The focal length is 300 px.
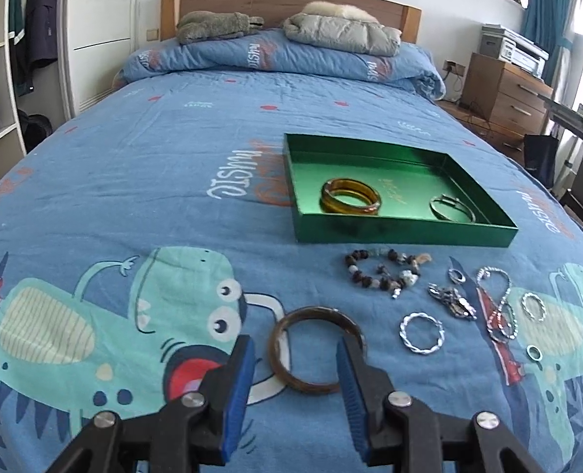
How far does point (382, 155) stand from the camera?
1.566 feet

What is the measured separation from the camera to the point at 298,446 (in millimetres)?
160

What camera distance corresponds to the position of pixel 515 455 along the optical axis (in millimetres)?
42

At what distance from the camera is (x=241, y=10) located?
4.548 ft

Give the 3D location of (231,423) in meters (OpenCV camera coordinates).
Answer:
(-0.017, 0.050, 0.069)

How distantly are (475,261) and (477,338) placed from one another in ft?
0.357

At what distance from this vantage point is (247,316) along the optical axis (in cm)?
23.7

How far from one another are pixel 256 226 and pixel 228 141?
9.77 inches

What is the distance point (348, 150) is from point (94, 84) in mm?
1517

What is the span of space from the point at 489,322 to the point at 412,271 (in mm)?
97

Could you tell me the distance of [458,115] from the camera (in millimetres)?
1467

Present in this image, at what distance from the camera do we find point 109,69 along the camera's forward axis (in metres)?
1.294

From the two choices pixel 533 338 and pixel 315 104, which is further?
pixel 315 104

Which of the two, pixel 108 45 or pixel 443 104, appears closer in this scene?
pixel 108 45

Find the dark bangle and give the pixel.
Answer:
[315,350]

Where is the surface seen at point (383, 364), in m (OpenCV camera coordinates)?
(0.072, 0.099, 0.211)

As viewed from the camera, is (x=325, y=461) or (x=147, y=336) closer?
(x=325, y=461)

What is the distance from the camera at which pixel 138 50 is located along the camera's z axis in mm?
1130
